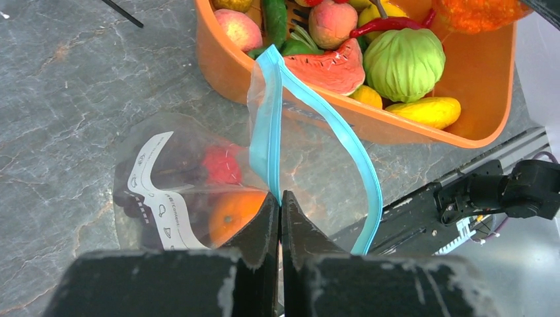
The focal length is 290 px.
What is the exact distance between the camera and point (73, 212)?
0.31m

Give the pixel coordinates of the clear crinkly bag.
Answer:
[165, 159]

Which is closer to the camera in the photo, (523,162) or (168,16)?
(168,16)

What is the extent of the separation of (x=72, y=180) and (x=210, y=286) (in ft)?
1.17

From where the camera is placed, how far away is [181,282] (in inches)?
1.24

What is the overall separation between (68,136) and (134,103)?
0.08 metres

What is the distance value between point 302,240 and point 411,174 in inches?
18.59

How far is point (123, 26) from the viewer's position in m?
0.34

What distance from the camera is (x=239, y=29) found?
29.0cm

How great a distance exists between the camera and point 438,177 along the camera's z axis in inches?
20.85

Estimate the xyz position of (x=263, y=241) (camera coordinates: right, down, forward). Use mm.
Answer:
(-6, 24, 84)

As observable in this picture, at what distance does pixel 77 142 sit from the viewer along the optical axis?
0.31 meters

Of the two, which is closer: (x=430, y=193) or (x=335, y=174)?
(x=335, y=174)

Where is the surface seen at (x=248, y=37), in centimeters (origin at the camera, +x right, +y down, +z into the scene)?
(-3.7, -12.6, 29.5)

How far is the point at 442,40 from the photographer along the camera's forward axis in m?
0.44

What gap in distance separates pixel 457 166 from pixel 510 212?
0.392ft

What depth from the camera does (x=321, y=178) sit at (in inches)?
16.96

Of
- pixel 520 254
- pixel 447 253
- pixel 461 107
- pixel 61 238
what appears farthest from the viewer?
pixel 520 254
